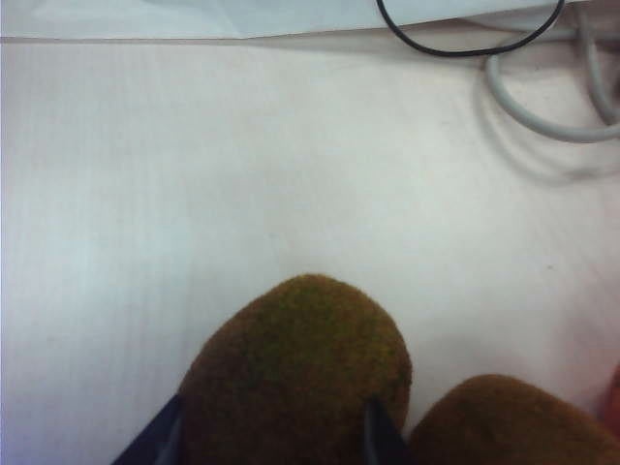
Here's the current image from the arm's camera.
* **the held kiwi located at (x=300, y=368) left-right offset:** Right 0.006 m.
